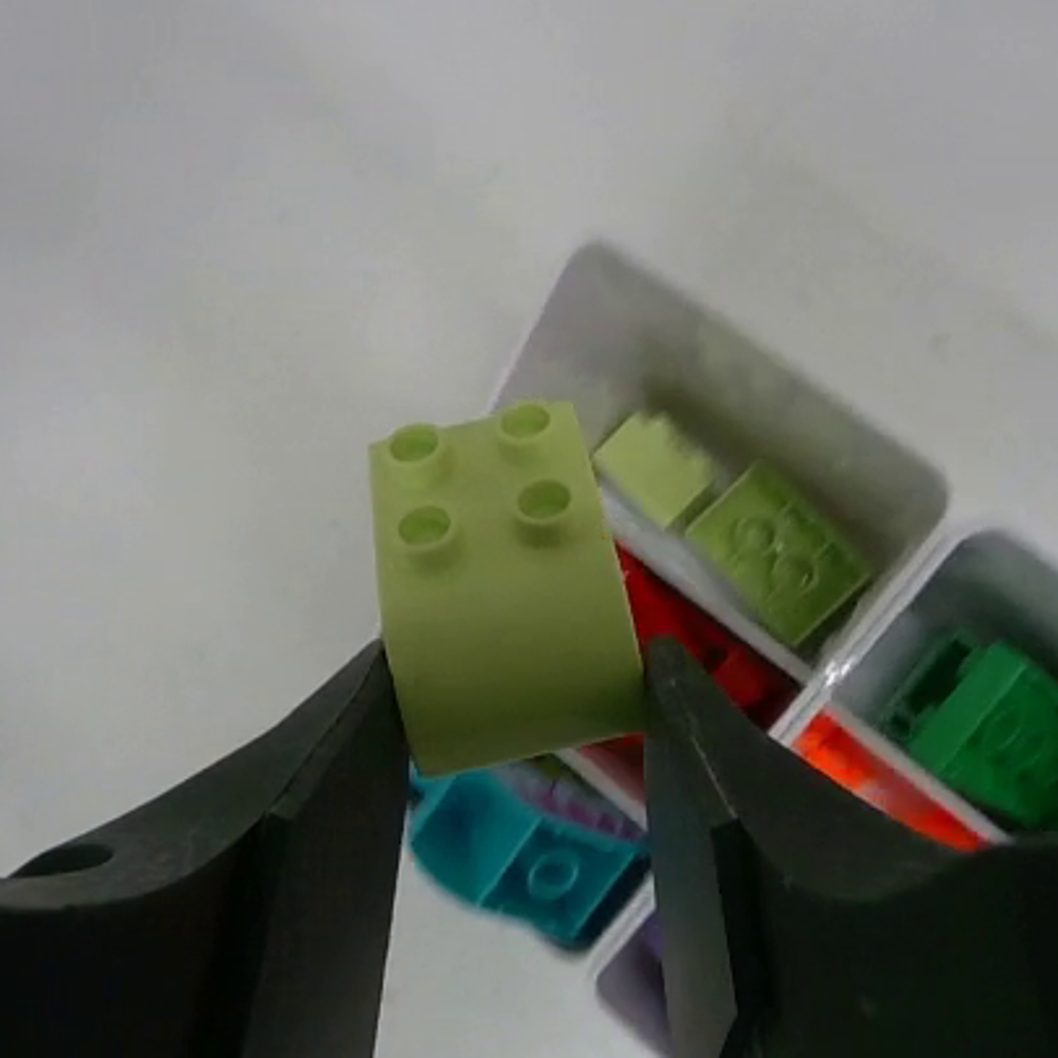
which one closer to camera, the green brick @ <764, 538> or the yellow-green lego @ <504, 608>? the yellow-green lego
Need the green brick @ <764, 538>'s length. 0.046 m
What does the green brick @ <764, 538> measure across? 0.032 m
